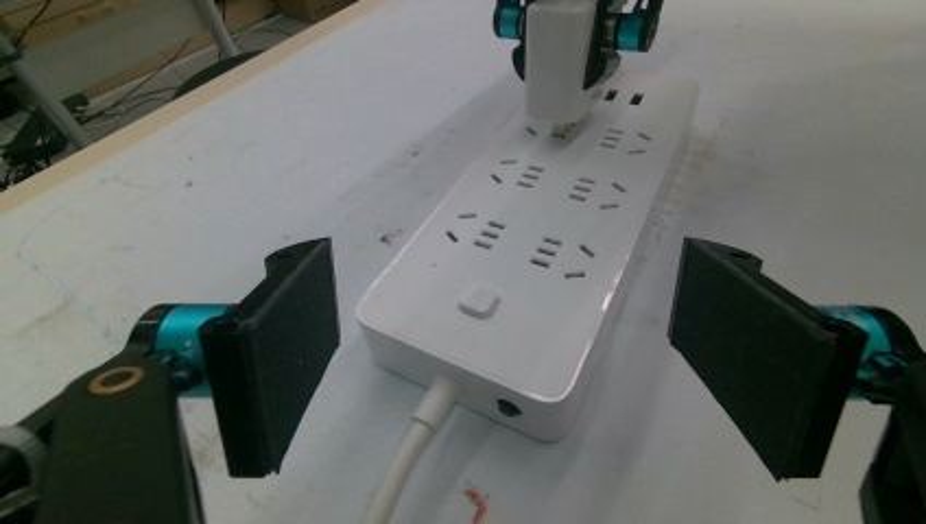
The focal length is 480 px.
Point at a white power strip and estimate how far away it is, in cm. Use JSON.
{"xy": [488, 311], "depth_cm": 17.0}
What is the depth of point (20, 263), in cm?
27.2
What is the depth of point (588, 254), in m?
0.19
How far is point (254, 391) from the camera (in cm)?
7.1
